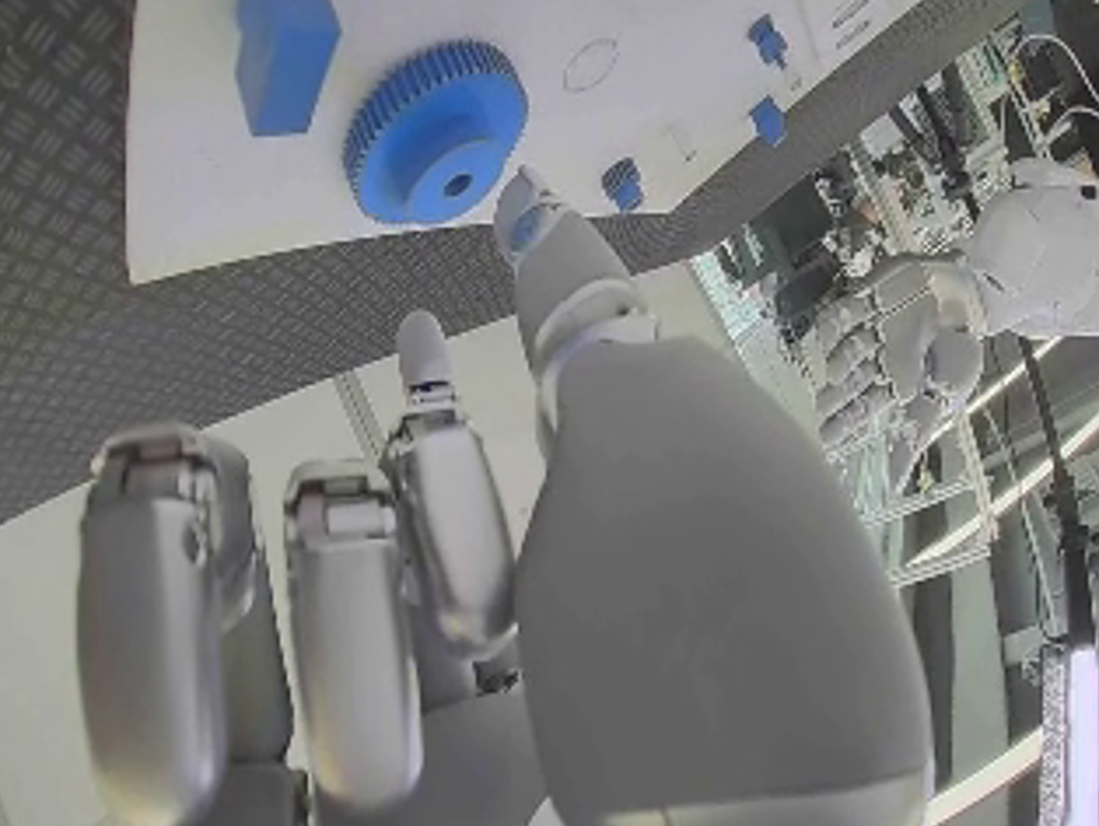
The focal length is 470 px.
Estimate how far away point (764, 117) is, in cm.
28.4
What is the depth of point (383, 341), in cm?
31.1
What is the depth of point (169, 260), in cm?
11.9
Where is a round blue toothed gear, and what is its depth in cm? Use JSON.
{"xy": [439, 131], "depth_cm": 12.3}
